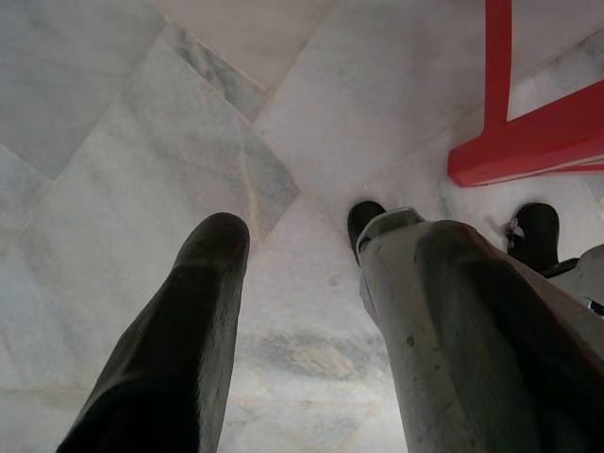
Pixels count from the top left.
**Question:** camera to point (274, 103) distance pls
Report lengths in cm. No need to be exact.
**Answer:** I'd estimate 61 cm.

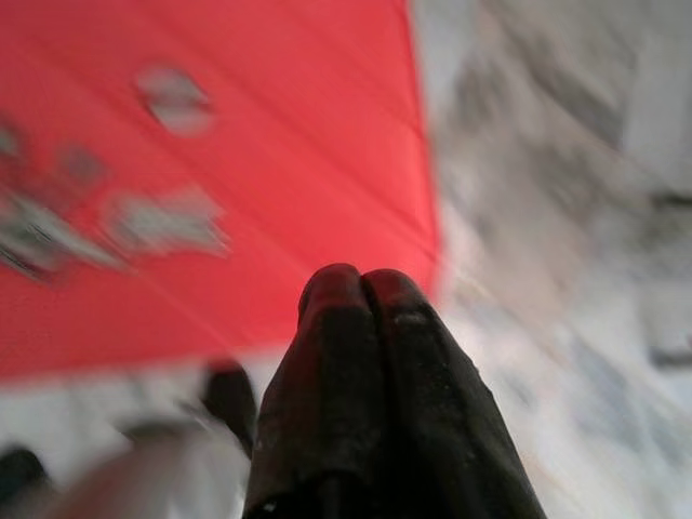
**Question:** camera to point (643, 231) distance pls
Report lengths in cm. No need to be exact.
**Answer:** I'd estimate 82 cm.

